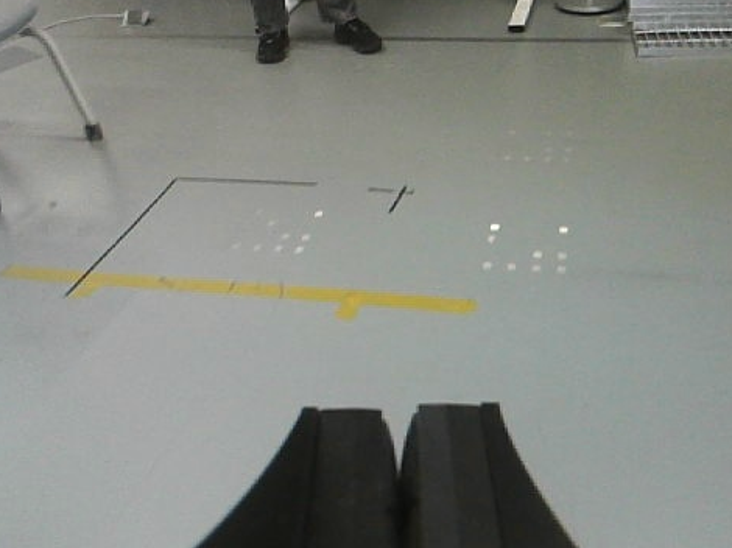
- Looking at this photo, what's the depth of point [147, 150]? Reply in plain English.
- The estimated depth of point [147, 150] from the camera is 237 centimetres.
- How far is point [147, 150] from point [519, 263]? Reply in plain English.
- In the real scene, point [147, 150] and point [519, 263] are separated by 127 centimetres, point to point.
- Which is farther away in this picture, point [538, 514] or point [274, 290]? Reply in plain English.
- Checking point [538, 514] against point [274, 290], the farther from the camera turns out to be point [274, 290].
- Estimate the camera's range to point [168, 489]. Reply in plain English.
- In camera coordinates, point [168, 489] has a depth of 128 centimetres.
- Depth estimate for point [519, 263], please. Reply in plain English.
- Point [519, 263] is at a depth of 168 centimetres.
- Work out how far point [721, 42] is from point [538, 514]. Reply in plain English.
- Point [538, 514] lies at a distance from point [721, 42] of about 286 centimetres.
- From point [274, 290], how far is point [172, 379]? Reply in plain English.
- The estimated distance from point [172, 379] to point [274, 290] is 31 centimetres.
- What distance separates point [721, 42] from the camera? Reply in plain English.
- From the viewpoint of this photo, point [721, 42] is 258 centimetres away.
